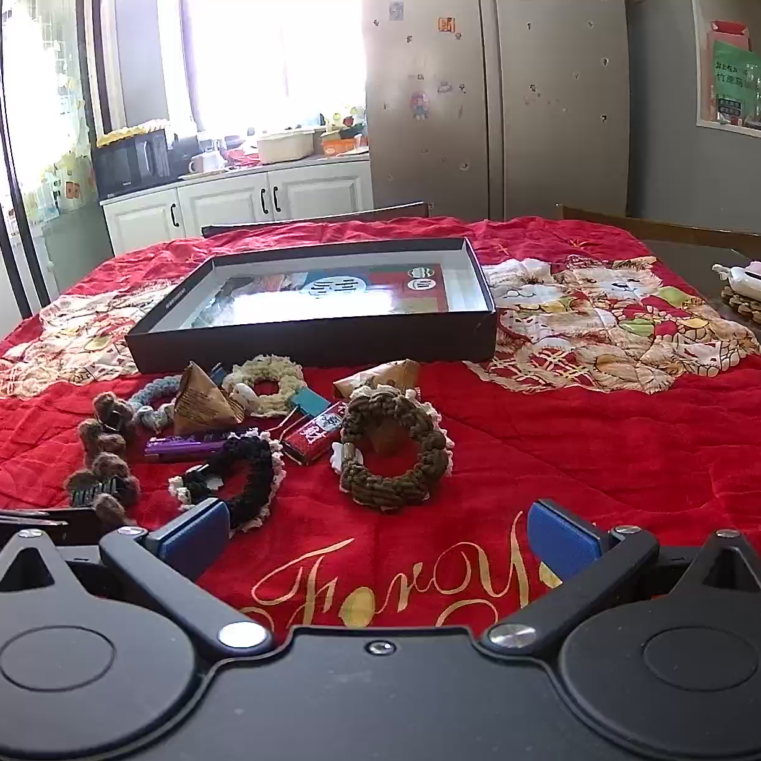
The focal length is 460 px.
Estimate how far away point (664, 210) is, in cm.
122.8
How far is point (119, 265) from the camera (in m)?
0.711
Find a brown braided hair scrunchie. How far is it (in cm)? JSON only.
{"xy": [370, 490], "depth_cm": 23.8}
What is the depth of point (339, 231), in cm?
70.6
